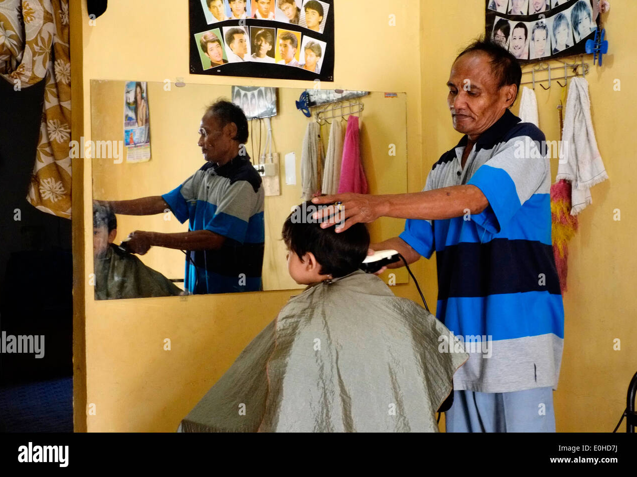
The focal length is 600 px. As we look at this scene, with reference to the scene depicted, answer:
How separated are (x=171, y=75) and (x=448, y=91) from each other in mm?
1186

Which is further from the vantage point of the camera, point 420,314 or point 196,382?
point 196,382

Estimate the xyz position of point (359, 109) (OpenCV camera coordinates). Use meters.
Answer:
(0.18, -0.59, 2.69)

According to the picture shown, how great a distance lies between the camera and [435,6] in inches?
106

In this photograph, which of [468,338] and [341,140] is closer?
[468,338]

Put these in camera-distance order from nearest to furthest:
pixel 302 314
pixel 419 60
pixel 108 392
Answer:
pixel 302 314 < pixel 108 392 < pixel 419 60

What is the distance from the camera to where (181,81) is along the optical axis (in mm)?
2406

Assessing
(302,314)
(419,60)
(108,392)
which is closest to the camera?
(302,314)

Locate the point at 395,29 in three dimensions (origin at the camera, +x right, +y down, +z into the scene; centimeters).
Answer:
(35, -97, 274)

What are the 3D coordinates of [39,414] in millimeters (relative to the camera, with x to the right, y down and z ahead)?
(-1204, 760, 2571)

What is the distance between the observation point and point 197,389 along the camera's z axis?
242 cm

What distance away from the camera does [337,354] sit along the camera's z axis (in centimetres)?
139

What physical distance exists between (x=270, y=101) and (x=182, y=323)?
100cm

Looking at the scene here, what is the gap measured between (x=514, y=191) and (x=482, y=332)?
37 cm

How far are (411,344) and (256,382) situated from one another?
389 mm

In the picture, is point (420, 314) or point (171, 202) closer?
point (420, 314)

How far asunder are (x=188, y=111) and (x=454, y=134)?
1.13 meters

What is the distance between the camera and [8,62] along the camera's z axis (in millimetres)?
2182

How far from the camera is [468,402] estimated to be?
154 cm

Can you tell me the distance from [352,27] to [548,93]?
952 mm

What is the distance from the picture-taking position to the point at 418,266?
284cm

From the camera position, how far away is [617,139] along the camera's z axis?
6.33 feet

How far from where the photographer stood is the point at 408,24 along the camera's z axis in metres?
2.78
